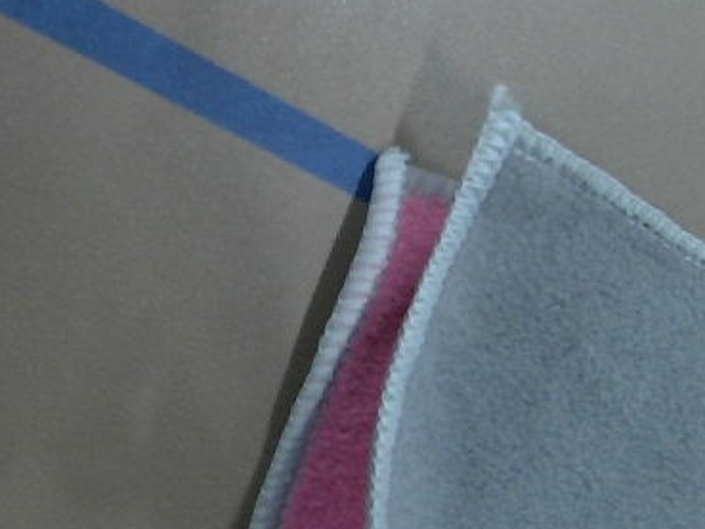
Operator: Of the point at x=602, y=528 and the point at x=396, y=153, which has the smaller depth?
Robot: point at x=396, y=153
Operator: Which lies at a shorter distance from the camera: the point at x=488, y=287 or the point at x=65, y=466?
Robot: point at x=65, y=466
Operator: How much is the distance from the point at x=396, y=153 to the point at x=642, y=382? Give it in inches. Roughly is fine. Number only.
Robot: 3
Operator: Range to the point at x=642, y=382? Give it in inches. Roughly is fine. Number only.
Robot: 8
